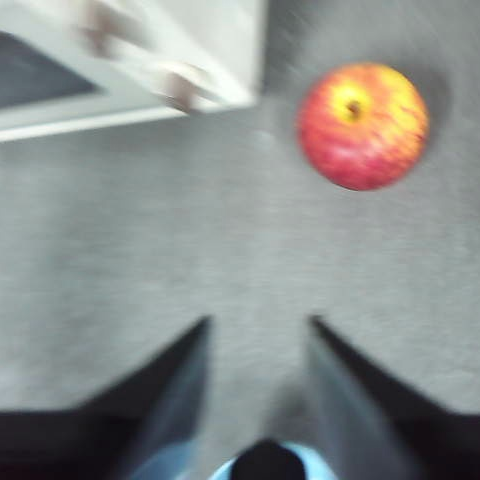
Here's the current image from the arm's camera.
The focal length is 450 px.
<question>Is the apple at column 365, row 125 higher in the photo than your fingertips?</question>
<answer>Yes.</answer>
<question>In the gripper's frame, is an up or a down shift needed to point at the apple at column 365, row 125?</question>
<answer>Move up.</answer>
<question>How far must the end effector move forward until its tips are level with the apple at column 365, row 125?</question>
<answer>The apple at column 365, row 125 is 14.2 cm ahead.</answer>
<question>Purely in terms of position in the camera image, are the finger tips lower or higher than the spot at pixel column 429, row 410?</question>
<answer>In the camera image, the finger tips appear higher than the spot at pixel column 429, row 410.</answer>
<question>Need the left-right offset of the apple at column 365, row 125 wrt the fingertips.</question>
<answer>My estimate is 5.8 cm to the right.</answer>
